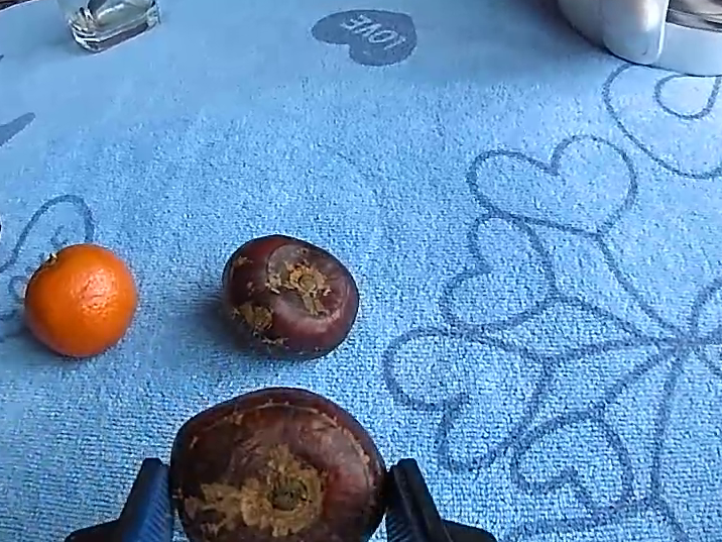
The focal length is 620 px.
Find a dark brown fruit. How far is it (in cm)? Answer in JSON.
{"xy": [278, 477], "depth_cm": 11.2}
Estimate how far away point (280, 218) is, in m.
0.239
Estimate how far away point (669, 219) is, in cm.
20.9
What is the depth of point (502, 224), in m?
0.218
